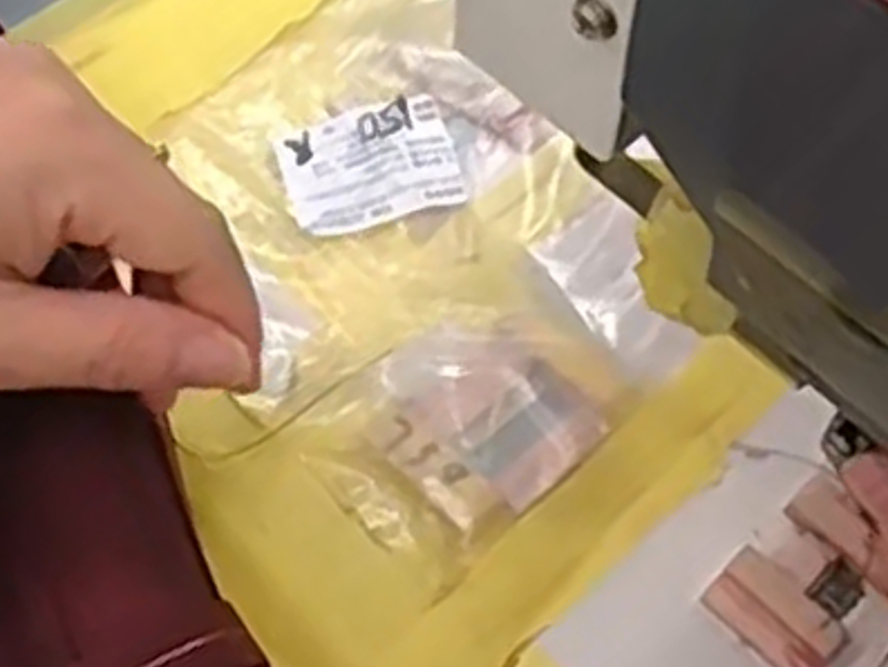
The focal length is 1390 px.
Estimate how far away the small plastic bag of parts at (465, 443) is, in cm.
35.4
